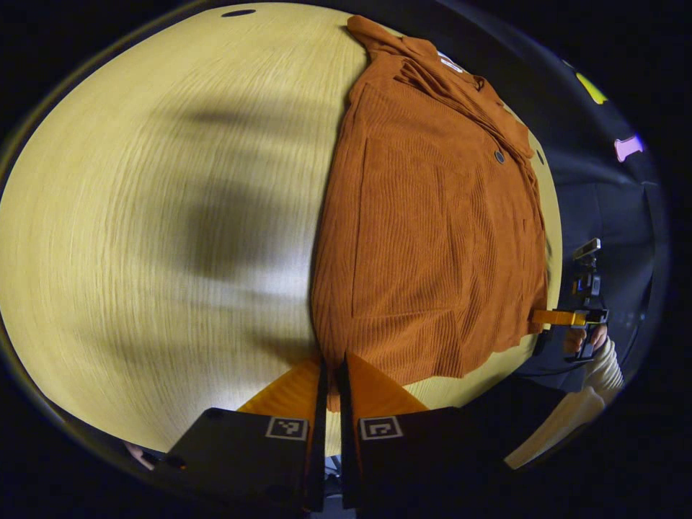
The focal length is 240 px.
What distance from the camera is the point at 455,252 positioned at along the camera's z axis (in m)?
0.190

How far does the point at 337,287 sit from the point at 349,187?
0.074m

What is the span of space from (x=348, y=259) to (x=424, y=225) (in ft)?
0.245

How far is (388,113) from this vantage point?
0.156m

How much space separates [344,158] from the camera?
0.141 m

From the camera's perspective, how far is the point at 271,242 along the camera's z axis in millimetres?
128

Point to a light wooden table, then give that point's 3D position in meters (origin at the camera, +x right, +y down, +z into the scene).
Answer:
(151,216), at (-0.111, -0.029, 0.095)

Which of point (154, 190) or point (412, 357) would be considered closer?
point (154, 190)

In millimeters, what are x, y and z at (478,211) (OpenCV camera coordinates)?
(141, -59, 212)

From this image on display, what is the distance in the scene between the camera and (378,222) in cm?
15.4

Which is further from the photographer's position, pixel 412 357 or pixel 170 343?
pixel 412 357

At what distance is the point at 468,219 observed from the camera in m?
0.204

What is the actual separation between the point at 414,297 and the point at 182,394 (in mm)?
191

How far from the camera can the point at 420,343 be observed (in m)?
0.175

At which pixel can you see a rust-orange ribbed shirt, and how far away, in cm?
(432, 231), 17.7 cm

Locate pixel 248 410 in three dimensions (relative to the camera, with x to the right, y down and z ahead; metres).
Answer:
(-0.040, 0.072, 0.070)

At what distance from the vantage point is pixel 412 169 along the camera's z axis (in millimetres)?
171

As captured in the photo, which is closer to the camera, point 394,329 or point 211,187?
point 211,187

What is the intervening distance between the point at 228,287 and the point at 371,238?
3.80 inches
